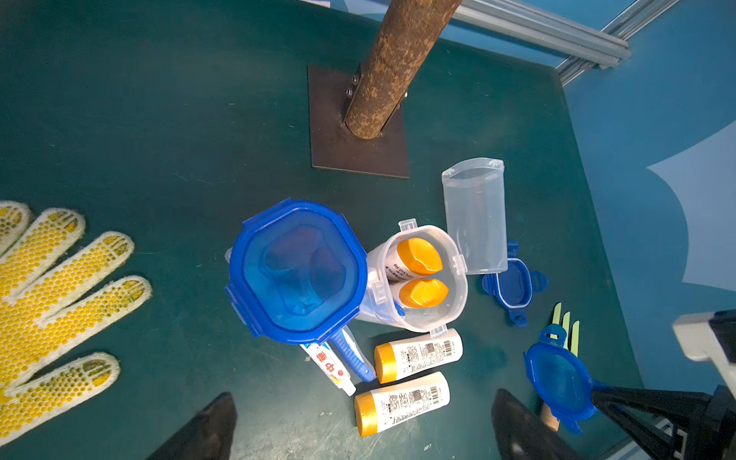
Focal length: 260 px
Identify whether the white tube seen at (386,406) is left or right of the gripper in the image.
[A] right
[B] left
A
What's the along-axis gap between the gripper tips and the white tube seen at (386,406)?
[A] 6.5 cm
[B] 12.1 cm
B
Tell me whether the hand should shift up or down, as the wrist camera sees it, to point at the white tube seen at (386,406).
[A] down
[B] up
A
